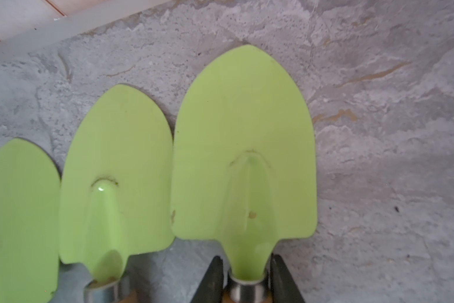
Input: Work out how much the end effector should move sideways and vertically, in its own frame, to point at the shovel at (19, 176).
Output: left: 141 mm, then up: 24 mm
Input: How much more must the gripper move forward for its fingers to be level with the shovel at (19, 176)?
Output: 37 mm
